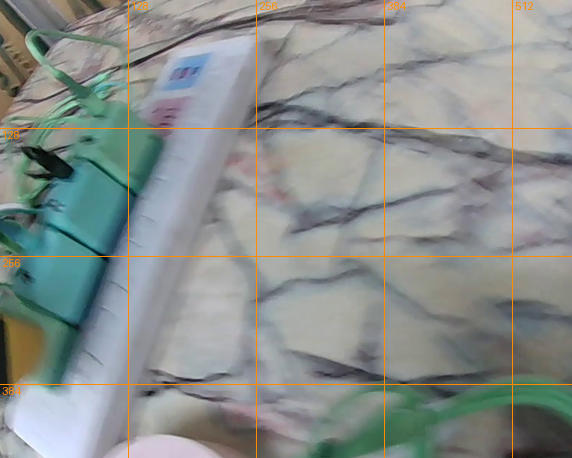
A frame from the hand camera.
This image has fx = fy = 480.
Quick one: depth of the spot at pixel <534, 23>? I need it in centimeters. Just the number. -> 25.0
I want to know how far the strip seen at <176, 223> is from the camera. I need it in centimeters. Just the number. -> 26.6
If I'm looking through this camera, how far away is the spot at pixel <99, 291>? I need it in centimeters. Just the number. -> 25.4
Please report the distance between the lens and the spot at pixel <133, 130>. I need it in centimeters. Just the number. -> 26.9
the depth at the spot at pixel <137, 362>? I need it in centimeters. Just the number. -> 24.3
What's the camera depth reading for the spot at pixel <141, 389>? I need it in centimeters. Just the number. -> 24.9
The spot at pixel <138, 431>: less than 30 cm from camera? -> Yes
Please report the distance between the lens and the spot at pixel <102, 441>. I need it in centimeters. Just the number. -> 22.2
